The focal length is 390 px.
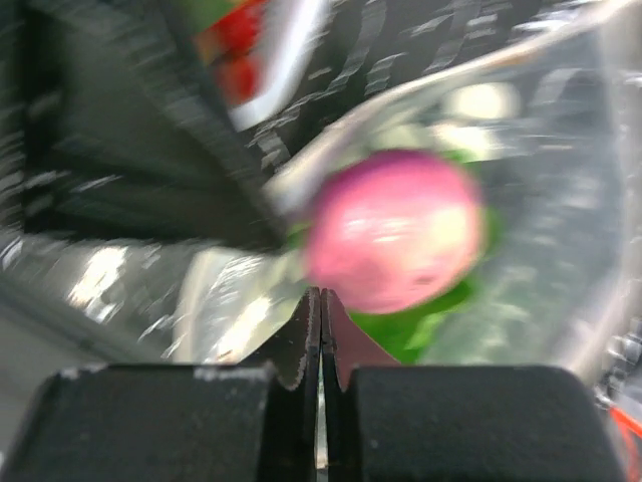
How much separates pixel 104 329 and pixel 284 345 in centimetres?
32.6

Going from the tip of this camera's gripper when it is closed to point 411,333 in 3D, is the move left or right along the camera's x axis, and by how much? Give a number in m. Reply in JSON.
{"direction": "right", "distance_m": 0.046}

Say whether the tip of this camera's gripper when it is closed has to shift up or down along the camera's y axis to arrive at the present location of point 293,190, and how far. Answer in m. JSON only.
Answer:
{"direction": "up", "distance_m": 0.037}

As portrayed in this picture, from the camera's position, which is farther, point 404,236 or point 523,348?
point 523,348

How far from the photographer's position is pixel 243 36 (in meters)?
0.286

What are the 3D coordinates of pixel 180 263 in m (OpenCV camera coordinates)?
(-0.131, 0.016, 0.353)

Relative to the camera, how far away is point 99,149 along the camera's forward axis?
9.6cm

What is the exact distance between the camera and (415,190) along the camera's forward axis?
0.141m

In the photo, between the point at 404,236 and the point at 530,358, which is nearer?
the point at 404,236

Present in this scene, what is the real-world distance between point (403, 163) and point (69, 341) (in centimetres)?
34.9

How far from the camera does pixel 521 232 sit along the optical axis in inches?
15.18

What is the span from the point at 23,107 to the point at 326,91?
303 millimetres

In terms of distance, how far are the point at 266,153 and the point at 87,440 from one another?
0.340 metres

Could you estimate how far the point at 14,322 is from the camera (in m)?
0.341

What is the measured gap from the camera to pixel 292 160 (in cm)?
35.6

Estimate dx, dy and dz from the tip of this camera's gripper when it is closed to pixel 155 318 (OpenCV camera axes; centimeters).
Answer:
(-15.2, 4.7, 20.6)

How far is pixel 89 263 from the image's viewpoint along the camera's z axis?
34.5 centimetres

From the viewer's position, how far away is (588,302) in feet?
1.311

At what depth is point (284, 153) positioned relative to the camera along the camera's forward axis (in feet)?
1.164

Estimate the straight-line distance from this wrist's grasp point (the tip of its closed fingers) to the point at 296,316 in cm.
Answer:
3.8

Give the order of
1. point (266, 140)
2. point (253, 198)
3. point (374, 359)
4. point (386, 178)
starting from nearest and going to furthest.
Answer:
point (374, 359)
point (253, 198)
point (386, 178)
point (266, 140)

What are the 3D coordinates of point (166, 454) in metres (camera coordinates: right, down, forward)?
(-0.012, 0.016, 0.029)

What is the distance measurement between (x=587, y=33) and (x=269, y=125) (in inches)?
12.60

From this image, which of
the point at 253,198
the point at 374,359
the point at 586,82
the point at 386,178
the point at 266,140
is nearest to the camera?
the point at 374,359

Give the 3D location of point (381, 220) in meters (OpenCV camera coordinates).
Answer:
(0.020, -0.009, 0.141)

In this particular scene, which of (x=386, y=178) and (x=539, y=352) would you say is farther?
(x=539, y=352)

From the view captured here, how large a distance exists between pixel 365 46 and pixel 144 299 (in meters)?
0.304
